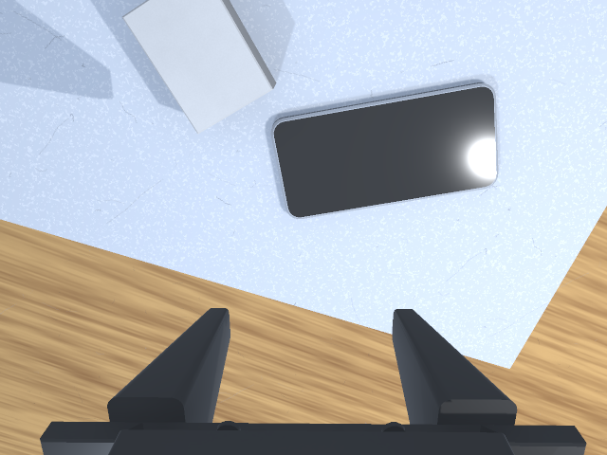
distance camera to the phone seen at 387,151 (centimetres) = 32.7
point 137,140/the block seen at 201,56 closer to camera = block seen at 201,56
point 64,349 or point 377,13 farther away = point 64,349
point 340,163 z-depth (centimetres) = 33.0
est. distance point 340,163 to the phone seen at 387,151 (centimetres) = 3.2
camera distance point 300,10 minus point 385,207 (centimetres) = -4.7
